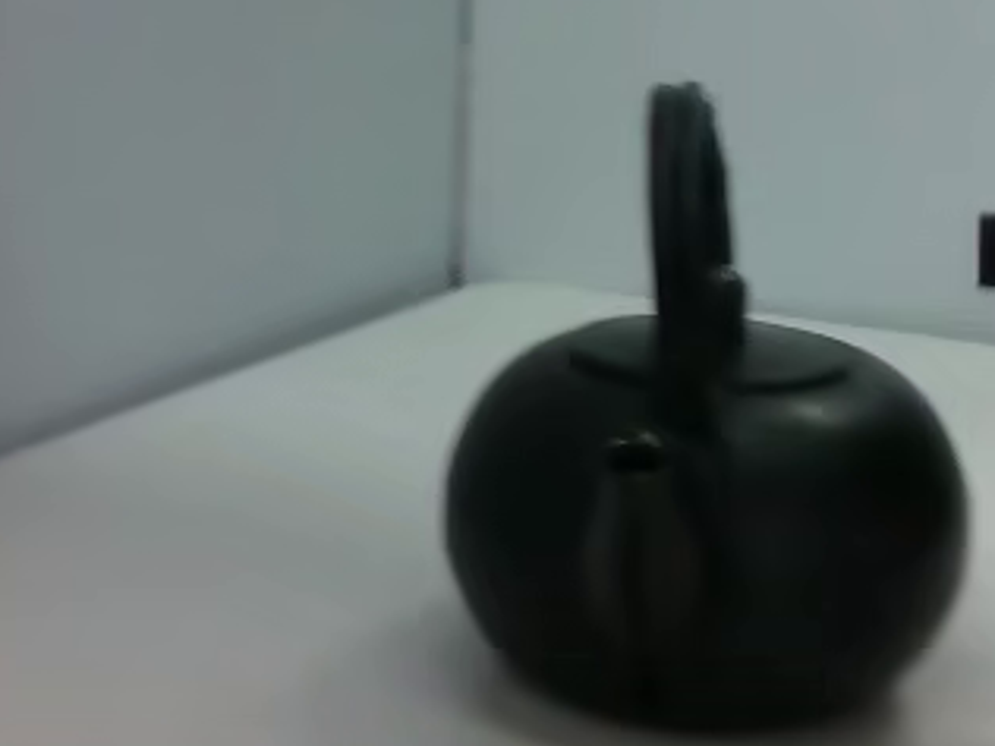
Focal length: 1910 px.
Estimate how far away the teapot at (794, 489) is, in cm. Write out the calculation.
Physical size: about 11.4 cm
Edge pixels: (541, 344), (959, 584)
Size in pixels = sqrt((959 - 541)^2 + (584 - 344)^2) = 482 px
Depth = focal length * physical size / size in pixels = 1910 * 11.4 / 482 = 45.2 cm
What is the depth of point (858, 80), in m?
0.890
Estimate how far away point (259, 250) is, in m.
0.824
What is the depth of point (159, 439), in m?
0.712
